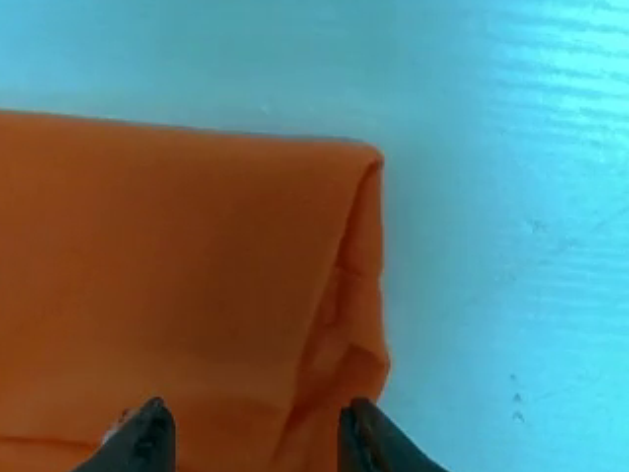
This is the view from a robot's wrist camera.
Would pixel (499, 81) be farther from the viewpoint than pixel (103, 469)?
Answer: yes
Tell me how far into the scene pixel (584, 316) sits, measured from the camera.
Answer: 18.0 cm
the camera and pixel (2, 72) more than 33 cm apart?
Answer: no
what is distance of pixel (202, 239) to the camera
Answer: 18.5 cm
In three-dimensional space, how far apart are pixel (103, 469) and pixel (338, 322)?
Answer: 9.0 cm
So is pixel (223, 129) further from the camera than 30 cm, would you say?
Answer: no
What's the as-the-crow-flies distance from pixel (202, 239) to pixel (2, 72)?
Answer: 6.3 cm
